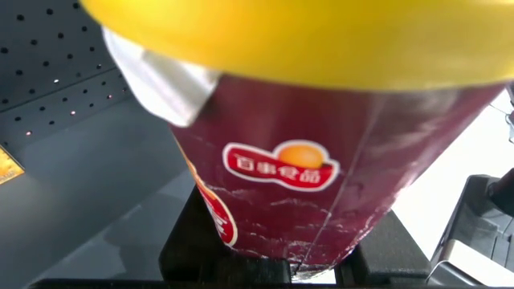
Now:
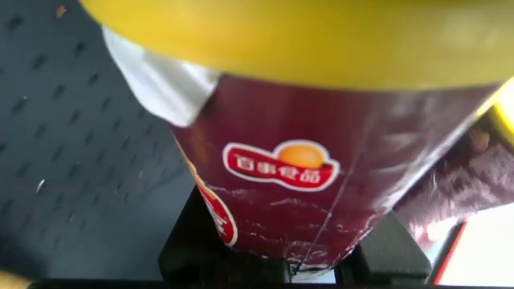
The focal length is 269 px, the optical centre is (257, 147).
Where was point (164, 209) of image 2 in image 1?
[124, 121]
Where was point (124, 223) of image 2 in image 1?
[88, 129]
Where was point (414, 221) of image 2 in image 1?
hidden
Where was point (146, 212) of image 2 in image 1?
[108, 122]
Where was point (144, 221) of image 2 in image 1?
[106, 129]
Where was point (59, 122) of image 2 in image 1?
[34, 19]
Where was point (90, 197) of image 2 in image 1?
[58, 102]
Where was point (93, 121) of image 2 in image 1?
[63, 26]
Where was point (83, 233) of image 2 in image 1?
[51, 134]
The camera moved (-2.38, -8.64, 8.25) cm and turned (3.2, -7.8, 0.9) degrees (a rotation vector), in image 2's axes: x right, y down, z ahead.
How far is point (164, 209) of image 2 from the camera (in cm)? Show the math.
In image 1: (124, 121)
Lens distortion: small
Without the rotation = (124, 121) rotated by (-3.2, 7.8, -0.9) degrees = (167, 139)
Shift in y = 139 - 209 = -70 px
Pixels from centre = 139 - 147 = -8 px
Depth = (focal length * move down - pixels from centre * move ahead) / shift = (269 * (-8.64) - (-8) * 8.25) / (-70) = (-2324.16 - (-66)) / (-70) = -2258.16 / (-70) = 32.3 cm
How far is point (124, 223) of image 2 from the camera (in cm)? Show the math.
In image 1: (88, 129)
Lens distortion: small
Without the rotation = (88, 129) rotated by (-3.2, 7.8, -0.9) degrees = (135, 147)
Shift in y = 147 - 223 = -76 px
Pixels from centre = 147 - 147 = 0 px
Depth = (focal length * move down - pixels from centre * move ahead) / shift = (269 * (-8.64) - 0 * 8.25) / (-76) = (-2324.16 - 0) / (-76) = -2324.16 / (-76) = 30.6 cm
